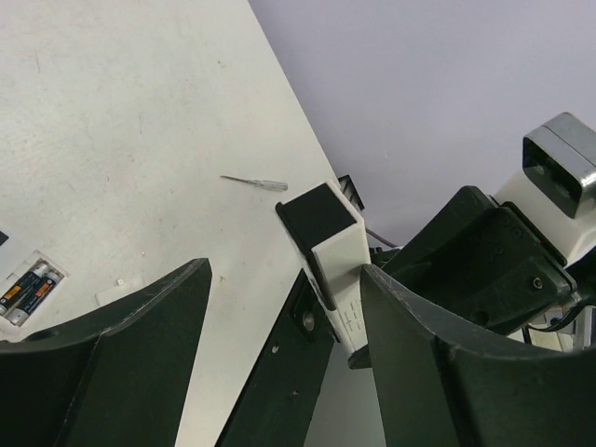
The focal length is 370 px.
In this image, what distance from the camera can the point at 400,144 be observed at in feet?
2.456

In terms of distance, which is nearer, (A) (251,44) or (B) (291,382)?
(B) (291,382)

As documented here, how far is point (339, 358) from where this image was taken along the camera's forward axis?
619mm

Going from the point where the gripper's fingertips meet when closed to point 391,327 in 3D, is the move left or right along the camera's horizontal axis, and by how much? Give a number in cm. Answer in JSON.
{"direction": "right", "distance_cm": 3.1}

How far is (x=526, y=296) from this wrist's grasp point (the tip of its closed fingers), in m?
0.133

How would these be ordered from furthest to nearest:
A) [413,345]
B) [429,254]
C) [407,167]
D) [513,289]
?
[407,167] → [429,254] → [513,289] → [413,345]

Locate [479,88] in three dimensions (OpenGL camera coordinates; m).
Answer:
(0.326, 0.249, -0.646)

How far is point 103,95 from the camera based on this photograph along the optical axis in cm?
35.5

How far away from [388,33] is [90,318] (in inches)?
27.01

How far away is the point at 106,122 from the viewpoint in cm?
35.1

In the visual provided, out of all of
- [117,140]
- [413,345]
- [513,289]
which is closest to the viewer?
[413,345]

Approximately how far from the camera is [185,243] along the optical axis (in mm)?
400

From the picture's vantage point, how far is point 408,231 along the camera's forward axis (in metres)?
0.873

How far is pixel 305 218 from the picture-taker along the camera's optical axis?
137mm

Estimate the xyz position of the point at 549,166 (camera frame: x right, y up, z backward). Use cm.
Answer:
(12.9, 3.1, -18.5)

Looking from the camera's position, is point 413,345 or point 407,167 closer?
point 413,345

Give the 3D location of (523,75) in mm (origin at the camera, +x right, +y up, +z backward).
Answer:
(389, 259, -618)

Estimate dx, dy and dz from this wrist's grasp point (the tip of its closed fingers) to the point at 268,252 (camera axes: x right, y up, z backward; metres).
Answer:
(-0.034, -0.019, -0.372)

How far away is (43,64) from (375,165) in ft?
2.027

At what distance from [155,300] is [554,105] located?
761 mm

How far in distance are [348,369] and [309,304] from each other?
0.164 m

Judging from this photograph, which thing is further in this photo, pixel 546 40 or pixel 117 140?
pixel 546 40

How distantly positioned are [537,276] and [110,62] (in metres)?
0.412

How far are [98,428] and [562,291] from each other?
205mm

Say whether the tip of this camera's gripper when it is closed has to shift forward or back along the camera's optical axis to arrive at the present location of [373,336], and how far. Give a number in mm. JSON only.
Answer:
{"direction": "back", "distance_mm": 25}

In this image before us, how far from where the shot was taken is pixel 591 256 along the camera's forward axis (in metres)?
0.238

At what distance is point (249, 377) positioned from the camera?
440 mm
